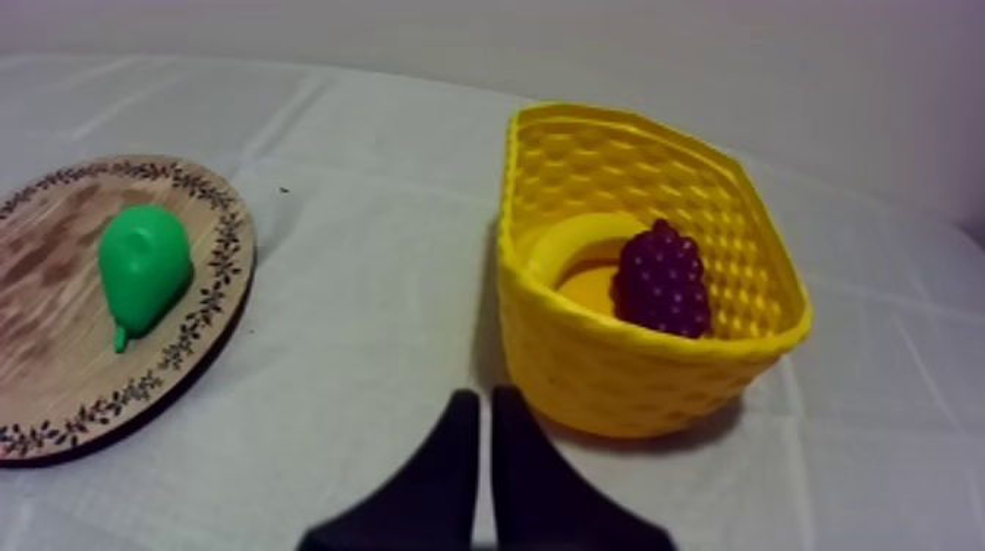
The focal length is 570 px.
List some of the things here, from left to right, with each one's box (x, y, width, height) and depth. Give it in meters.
1. brown round plate: [0, 155, 255, 310]; 0.259 m
2. green pear: [98, 205, 95, 148]; 0.290 m
3. yellow basket: [497, 104, 315, 334]; 0.265 m
4. yellow banana: [526, 212, 120, 77]; 0.394 m
5. purple grape bunch: [614, 218, 97, 121]; 0.363 m

